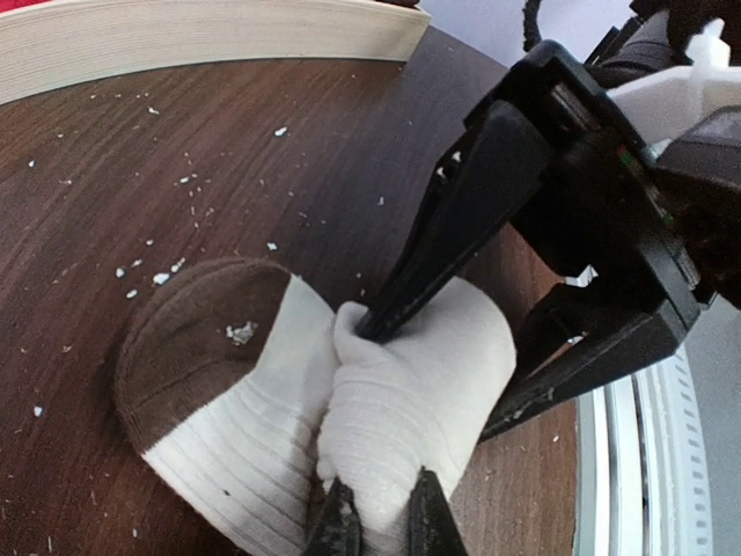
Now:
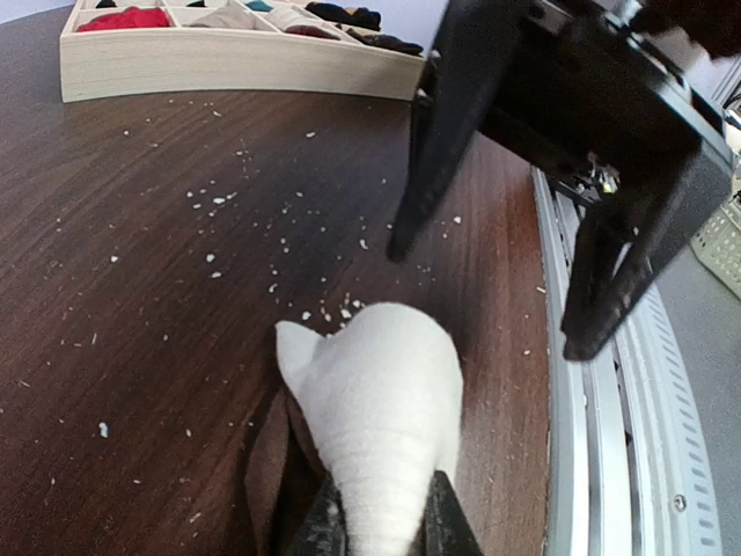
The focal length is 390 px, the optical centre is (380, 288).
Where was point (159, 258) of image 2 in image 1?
[94, 400]
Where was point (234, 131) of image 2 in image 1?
[176, 139]
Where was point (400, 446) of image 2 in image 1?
moved
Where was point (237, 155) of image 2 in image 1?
[182, 185]
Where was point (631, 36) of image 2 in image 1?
moved
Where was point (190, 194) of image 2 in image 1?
[120, 270]
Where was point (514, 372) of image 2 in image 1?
[543, 469]
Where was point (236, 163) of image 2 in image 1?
[180, 200]
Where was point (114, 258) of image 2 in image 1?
[37, 407]
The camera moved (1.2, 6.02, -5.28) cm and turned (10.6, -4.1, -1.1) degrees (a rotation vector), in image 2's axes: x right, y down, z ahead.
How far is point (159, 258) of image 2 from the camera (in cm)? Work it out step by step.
Same point in image 1: (94, 400)
Lens distortion: too large to triangulate
Depth ≈ 14.2 cm
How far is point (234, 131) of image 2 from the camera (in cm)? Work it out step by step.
Same point in image 1: (176, 139)
Lens distortion: too large to triangulate
Depth ≈ 22.4 cm
